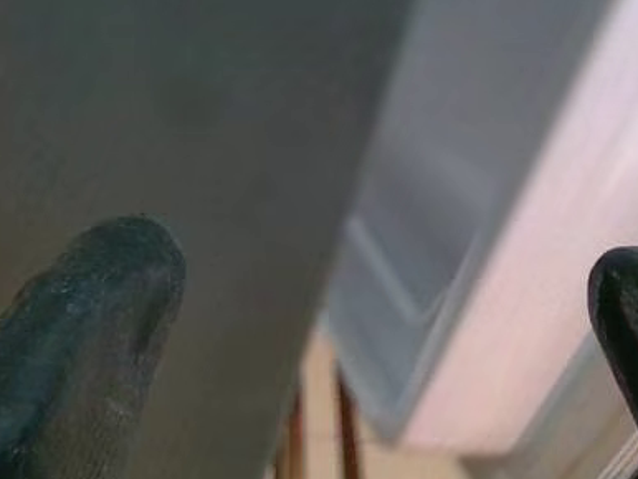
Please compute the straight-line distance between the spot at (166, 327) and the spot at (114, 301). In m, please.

0.022

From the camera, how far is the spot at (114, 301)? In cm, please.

7.6

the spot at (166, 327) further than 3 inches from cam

yes

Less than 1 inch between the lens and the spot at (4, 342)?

no

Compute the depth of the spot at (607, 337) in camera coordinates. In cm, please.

9.4

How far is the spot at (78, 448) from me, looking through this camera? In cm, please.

7.5

